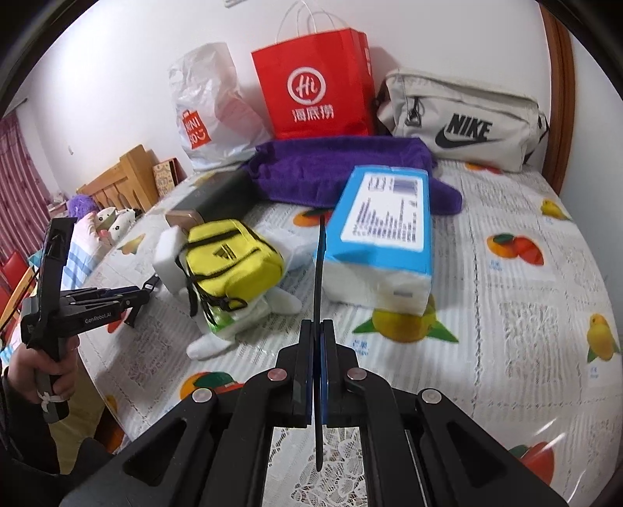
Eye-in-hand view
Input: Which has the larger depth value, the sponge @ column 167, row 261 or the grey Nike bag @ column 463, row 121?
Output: The grey Nike bag, I'd say.
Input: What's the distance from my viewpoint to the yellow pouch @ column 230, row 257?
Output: 195 millimeters or so.
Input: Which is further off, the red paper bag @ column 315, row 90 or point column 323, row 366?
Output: The red paper bag @ column 315, row 90, it's more distant.
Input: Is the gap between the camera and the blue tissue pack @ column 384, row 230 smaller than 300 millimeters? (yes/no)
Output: yes
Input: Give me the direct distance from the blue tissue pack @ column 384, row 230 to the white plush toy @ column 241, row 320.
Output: roughly 134 millimeters
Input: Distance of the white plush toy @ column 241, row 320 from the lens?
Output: About 184 millimeters.
